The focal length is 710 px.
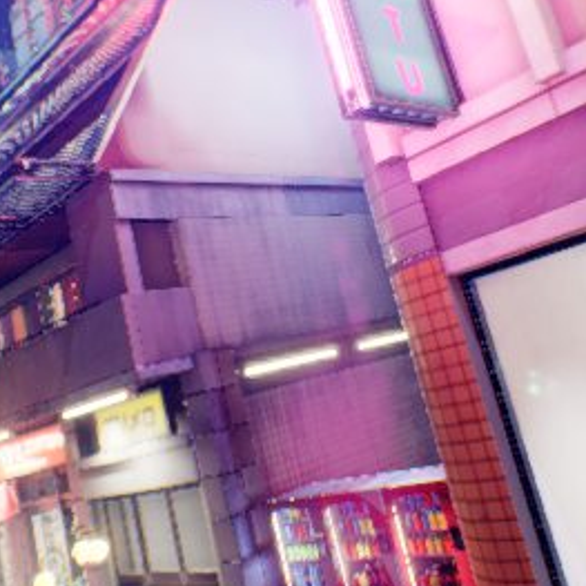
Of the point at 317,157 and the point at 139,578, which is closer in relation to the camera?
the point at 139,578

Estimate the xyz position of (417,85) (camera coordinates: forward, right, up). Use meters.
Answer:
(6.41, 1.18, 1.95)

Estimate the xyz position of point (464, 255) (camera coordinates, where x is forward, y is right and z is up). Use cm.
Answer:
(735, 181, 43)

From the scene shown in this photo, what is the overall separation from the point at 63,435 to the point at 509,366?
933cm

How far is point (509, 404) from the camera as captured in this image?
303 inches

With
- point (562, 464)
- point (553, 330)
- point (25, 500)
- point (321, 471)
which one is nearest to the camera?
point (562, 464)

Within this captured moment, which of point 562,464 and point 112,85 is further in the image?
point 112,85

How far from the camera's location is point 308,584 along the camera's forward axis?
10629mm

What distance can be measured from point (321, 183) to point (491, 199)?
6.94m

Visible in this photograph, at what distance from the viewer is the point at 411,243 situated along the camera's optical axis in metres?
7.76

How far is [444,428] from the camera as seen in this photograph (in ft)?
25.5

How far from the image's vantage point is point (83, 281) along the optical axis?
37.5 feet

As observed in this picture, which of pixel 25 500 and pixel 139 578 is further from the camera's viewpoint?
pixel 25 500

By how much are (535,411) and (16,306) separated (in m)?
13.3

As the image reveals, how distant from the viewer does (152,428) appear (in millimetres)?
11809

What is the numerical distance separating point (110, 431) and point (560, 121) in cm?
928

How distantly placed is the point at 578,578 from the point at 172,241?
7.44 m

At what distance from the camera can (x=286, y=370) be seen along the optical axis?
12.0 metres

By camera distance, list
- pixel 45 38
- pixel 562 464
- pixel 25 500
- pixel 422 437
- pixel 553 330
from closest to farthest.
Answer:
pixel 562 464, pixel 553 330, pixel 422 437, pixel 25 500, pixel 45 38

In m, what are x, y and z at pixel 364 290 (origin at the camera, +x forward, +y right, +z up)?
(13.89, 1.42, 0.11)

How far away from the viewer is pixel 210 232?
11.7 metres

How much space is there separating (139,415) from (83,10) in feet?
52.6

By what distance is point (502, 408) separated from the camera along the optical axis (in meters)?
7.48
